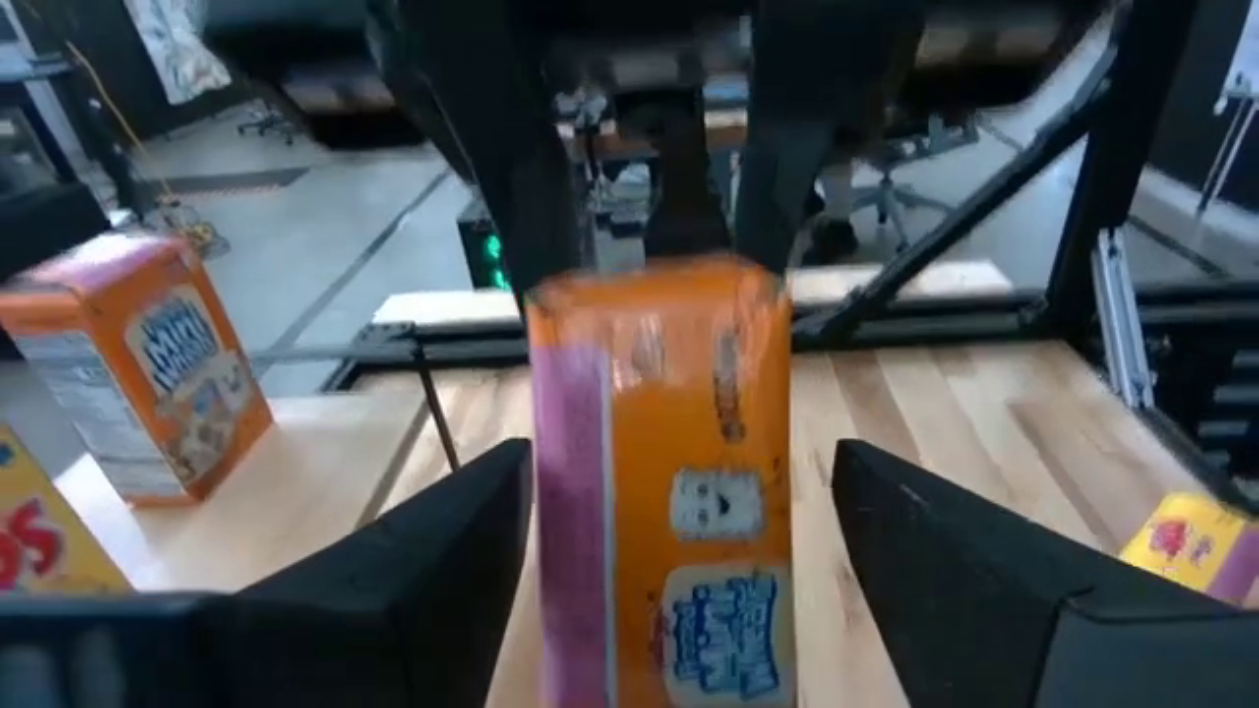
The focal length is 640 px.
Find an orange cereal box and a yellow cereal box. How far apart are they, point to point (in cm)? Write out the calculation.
Orange cereal box: pixel (661, 341), depth: about 9.7 cm
Yellow cereal box: pixel (54, 561), depth: about 21.2 cm
Offset in the image plane: about 21.1 cm
Depth offset = 21.2 - 9.7 = 11.5 cm
Total distance = sqrt(offset in the image plane^2 + depth offset^2) = sqrt(21.1^2 + 11.5^2) = 24.0 cm
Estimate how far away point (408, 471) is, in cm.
56.1
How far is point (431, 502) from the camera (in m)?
0.079
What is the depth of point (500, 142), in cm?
12.1
